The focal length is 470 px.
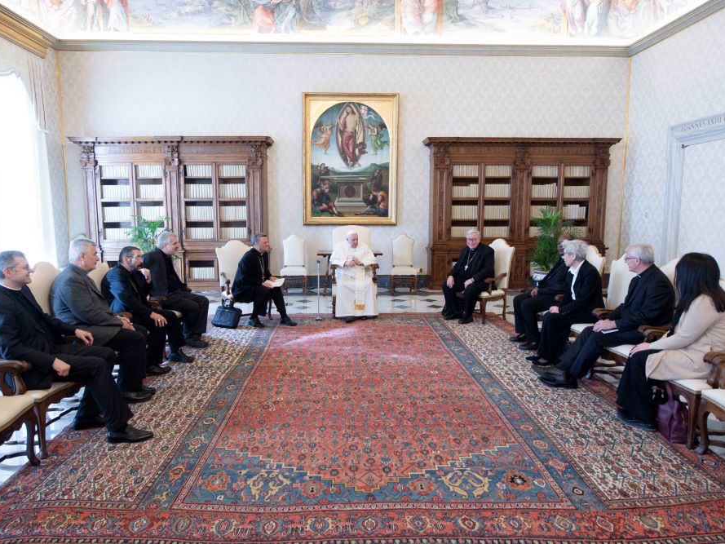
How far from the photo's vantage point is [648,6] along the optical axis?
29.0 feet

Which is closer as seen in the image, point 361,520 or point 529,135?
point 361,520

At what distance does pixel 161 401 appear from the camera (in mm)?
4027

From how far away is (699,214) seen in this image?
7874 millimetres

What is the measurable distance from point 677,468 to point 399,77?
8577 mm

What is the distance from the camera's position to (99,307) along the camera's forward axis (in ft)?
13.3

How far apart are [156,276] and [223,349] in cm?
116

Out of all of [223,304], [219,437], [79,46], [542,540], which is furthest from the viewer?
[79,46]

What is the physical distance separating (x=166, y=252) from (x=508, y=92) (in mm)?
7632

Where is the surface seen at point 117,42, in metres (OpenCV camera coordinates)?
(-4.81, -4.52, 9.17)

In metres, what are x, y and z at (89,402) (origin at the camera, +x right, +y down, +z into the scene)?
(-2.07, 0.99, 3.54)

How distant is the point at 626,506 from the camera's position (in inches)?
102

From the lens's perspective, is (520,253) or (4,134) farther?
(520,253)

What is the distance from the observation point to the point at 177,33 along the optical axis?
921 centimetres

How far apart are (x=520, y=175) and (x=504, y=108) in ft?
4.87

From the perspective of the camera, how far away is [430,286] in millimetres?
9858

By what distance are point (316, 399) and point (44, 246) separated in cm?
737

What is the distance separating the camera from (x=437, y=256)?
9718mm

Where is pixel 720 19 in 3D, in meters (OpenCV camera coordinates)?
(5.53, -3.89, 7.30)

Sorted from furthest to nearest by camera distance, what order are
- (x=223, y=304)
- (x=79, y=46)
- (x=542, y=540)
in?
(x=79, y=46)
(x=223, y=304)
(x=542, y=540)

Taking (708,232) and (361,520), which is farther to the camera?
(708,232)

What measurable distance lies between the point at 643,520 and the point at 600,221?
8429 millimetres

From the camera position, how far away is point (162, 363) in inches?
199
